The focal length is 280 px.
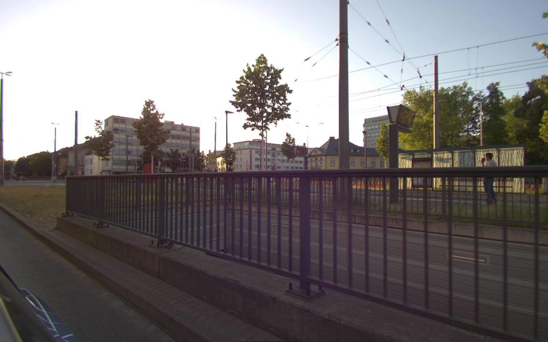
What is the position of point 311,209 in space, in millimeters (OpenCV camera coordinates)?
(1301, 1191, 8845)

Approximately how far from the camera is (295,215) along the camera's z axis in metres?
8.76

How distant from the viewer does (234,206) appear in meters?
10.8

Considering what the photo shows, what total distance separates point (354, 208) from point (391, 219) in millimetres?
1112

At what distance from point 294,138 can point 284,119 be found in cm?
1730

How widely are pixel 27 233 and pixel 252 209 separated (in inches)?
250

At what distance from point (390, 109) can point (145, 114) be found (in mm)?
14870

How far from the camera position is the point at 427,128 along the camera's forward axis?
59.5 m

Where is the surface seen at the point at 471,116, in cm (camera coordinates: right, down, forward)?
(3982, -1029, 5621)

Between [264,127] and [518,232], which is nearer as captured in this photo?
[518,232]

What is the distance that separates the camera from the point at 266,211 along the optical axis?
9.60 metres

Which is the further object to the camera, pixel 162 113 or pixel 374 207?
pixel 162 113

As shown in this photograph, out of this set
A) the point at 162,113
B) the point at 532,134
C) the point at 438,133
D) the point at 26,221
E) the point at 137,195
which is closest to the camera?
the point at 137,195

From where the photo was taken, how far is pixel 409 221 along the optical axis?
6573mm

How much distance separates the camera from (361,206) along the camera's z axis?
897 cm

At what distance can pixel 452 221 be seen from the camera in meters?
6.12

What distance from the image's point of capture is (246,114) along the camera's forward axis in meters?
11.5

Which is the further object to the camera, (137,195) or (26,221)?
(26,221)

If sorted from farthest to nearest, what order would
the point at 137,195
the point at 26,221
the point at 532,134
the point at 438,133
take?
the point at 532,134
the point at 438,133
the point at 26,221
the point at 137,195

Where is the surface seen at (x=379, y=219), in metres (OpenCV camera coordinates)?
(2.72, 1.18, 7.04)

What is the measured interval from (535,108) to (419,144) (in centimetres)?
1737

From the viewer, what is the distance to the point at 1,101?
118 feet

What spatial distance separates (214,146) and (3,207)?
164 ft
